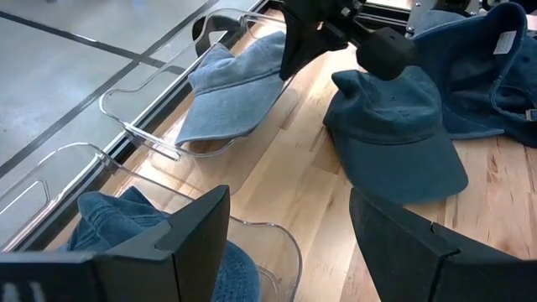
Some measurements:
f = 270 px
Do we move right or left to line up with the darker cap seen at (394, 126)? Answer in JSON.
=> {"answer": "right"}
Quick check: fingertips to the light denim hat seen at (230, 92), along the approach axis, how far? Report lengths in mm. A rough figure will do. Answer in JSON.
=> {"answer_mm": 246}
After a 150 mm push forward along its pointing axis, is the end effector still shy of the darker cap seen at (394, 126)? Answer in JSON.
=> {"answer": true}
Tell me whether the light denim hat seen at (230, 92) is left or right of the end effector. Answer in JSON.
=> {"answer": "left"}
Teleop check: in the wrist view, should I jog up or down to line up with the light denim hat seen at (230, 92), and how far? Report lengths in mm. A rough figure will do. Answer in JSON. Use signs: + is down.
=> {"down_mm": -11}
